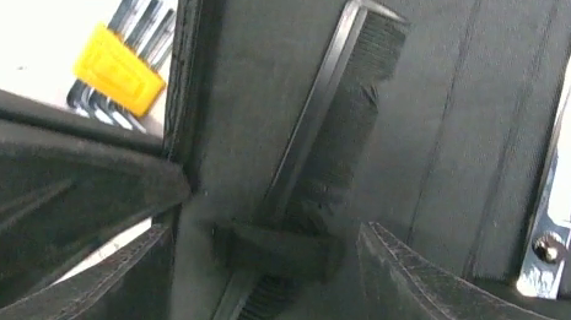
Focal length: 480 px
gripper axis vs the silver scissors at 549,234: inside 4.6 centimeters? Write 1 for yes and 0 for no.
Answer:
0
